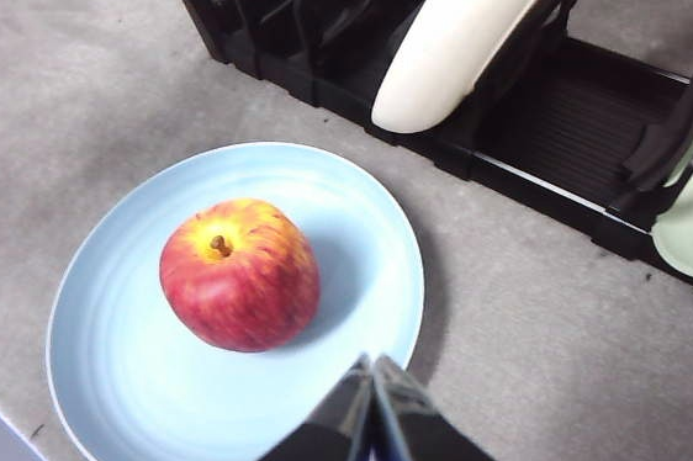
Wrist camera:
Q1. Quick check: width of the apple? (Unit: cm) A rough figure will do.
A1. ~7 centimeters

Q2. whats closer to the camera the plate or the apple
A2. The apple

